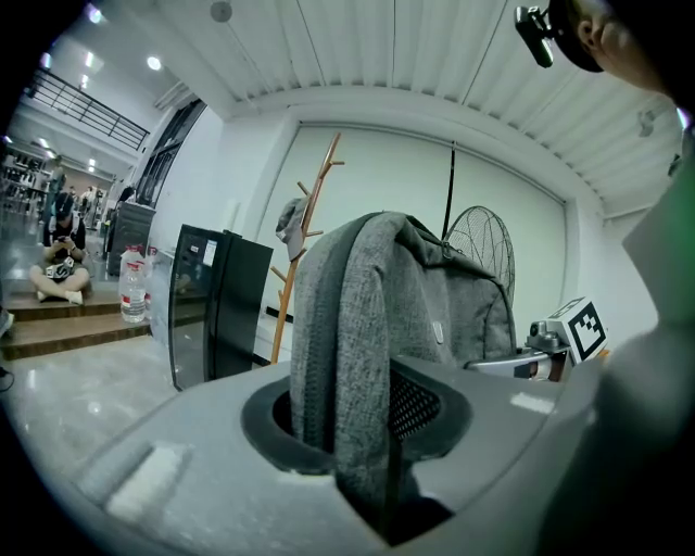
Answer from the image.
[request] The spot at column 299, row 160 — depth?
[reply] 149 centimeters.
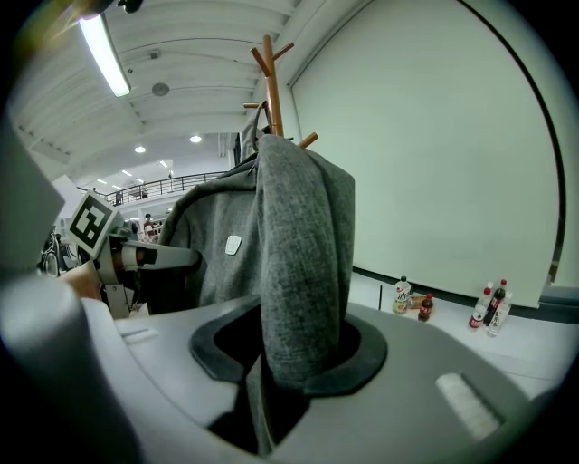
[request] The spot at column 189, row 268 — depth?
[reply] 16 centimeters.
